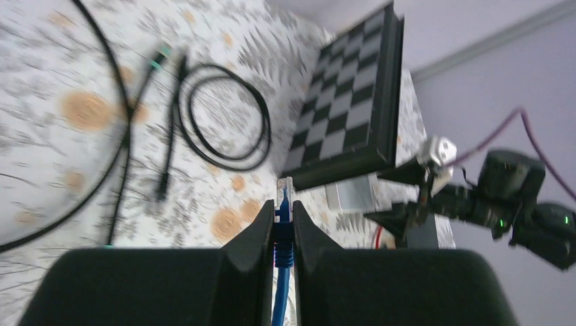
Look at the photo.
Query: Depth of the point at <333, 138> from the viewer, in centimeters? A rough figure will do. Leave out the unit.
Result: 38
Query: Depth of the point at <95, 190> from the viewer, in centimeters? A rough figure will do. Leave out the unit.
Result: 26
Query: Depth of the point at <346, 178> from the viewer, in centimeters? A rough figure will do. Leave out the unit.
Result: 37
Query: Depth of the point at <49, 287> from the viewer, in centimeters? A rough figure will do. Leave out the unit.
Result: 3
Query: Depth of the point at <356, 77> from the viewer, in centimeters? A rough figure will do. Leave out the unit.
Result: 42
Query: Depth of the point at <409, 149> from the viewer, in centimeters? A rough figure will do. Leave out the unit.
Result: 76
